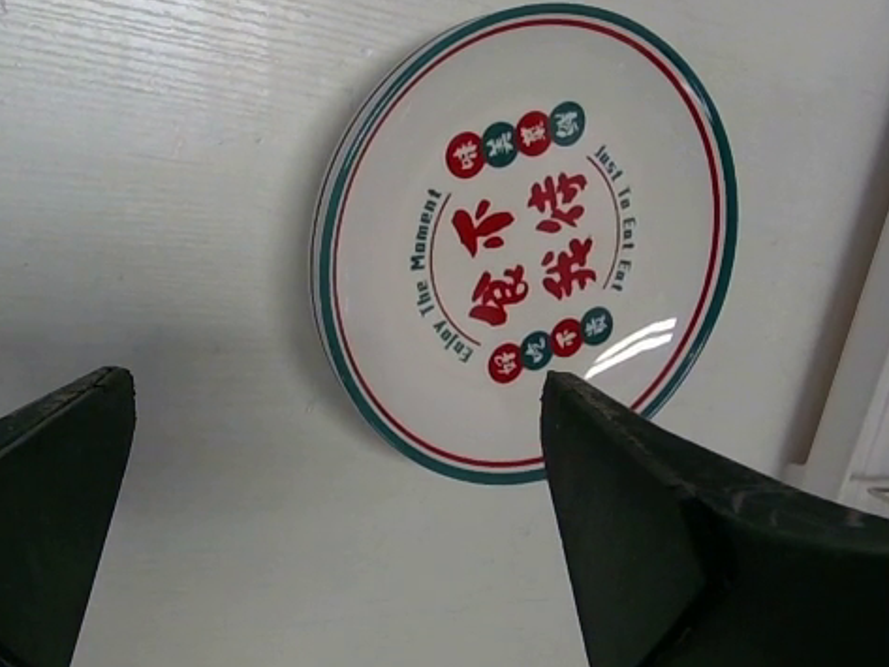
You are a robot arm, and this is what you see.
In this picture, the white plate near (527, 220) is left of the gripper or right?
right

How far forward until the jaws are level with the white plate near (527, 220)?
about 0.142 metres

